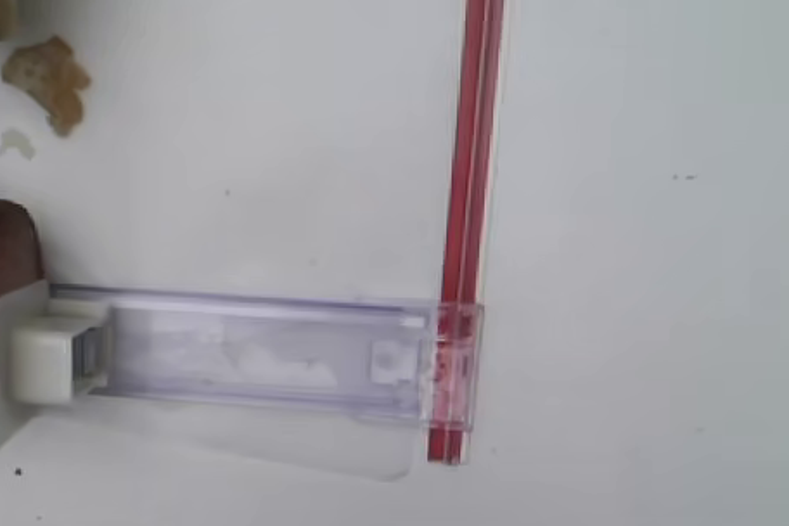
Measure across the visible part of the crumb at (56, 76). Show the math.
Real span ≈ 1.6 cm
Endpoints: (35, 98), (74, 59)
Span in the image = √((74 − 35)² + (98 − 59)²) = 55 px
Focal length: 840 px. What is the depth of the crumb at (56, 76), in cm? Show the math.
Distance = focal length × real span / span in the image = 840 × 1.6 / 55 = 24.4 cm
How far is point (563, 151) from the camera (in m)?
0.24
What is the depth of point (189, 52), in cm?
24.2
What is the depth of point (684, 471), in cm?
25.5
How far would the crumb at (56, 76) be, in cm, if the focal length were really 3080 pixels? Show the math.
Distance = focal length × real span / span in the image = 3080 × 1.6 / 55 = 89.6 cm
